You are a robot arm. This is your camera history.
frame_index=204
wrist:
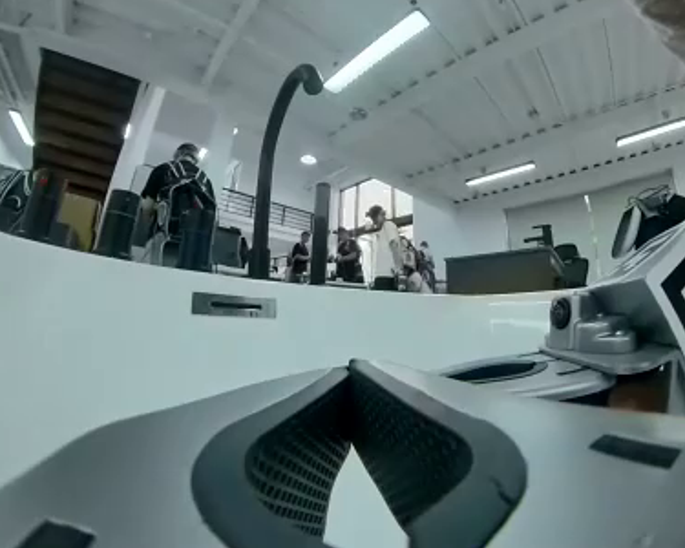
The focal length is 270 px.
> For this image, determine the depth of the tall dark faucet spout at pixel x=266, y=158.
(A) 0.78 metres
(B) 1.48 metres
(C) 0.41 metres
C
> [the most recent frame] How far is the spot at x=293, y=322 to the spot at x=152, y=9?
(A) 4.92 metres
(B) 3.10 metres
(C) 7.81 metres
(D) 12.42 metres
B
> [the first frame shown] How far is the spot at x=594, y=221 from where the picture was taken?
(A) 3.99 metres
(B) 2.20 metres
A
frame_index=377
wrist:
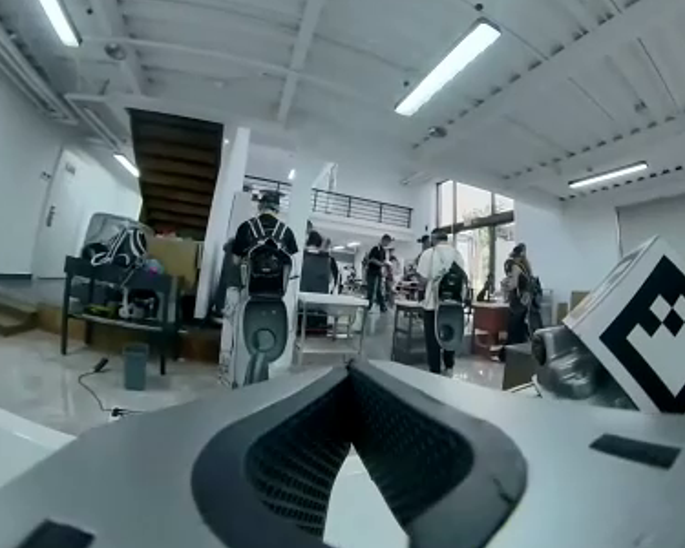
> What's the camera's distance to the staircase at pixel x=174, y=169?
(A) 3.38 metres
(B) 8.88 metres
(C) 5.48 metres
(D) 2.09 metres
A
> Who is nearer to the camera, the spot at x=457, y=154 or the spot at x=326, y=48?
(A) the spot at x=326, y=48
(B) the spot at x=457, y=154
A
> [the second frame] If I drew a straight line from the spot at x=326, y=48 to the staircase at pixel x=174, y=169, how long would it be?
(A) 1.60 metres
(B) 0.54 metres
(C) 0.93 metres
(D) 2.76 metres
D
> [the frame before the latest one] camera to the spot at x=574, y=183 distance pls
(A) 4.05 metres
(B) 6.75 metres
A
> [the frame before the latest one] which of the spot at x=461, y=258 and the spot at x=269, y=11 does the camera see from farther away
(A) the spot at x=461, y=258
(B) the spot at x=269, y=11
B
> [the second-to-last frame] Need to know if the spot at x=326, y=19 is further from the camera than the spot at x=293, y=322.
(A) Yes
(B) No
A
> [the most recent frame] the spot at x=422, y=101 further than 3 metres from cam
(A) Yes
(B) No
B
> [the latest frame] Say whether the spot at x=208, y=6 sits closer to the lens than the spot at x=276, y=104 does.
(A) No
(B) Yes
B
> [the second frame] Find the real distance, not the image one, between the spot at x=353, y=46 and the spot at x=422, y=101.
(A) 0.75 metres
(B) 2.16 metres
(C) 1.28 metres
A
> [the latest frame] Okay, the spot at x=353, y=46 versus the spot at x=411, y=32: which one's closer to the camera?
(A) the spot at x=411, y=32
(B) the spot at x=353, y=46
A
